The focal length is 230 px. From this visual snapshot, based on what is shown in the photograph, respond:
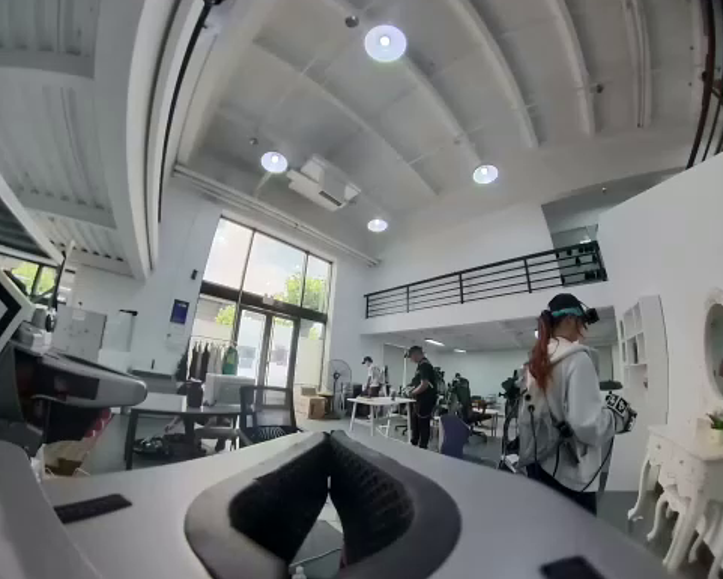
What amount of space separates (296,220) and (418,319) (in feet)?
14.152

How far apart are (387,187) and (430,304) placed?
139.55 inches

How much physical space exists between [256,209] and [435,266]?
506.3 centimetres

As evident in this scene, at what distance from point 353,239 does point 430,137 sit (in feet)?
12.617

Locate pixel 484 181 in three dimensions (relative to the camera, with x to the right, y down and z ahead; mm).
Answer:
(2751, -2433, 4693)

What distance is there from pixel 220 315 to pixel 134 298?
1.925 m

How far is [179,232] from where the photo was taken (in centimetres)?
421.4

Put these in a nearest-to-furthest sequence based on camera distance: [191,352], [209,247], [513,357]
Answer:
1. [191,352]
2. [209,247]
3. [513,357]

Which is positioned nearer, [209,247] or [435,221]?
[209,247]

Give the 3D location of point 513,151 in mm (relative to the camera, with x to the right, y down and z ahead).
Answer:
(3857, -3538, 4943)

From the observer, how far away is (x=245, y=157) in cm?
505.5

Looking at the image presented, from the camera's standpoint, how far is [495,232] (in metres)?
5.421

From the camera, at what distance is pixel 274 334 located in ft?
18.624

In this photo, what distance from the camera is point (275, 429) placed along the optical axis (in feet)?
5.420

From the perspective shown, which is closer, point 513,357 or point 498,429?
point 498,429

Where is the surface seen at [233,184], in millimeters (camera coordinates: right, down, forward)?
(-3125, -2744, 5039)

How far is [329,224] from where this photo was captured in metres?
7.063

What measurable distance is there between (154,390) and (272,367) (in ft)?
9.639

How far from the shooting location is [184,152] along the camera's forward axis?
12.620 ft

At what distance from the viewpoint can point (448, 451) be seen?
1.808m

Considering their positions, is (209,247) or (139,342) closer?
(139,342)

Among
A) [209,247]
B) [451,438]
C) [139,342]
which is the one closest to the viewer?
[451,438]

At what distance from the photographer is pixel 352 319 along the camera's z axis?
7.283 m
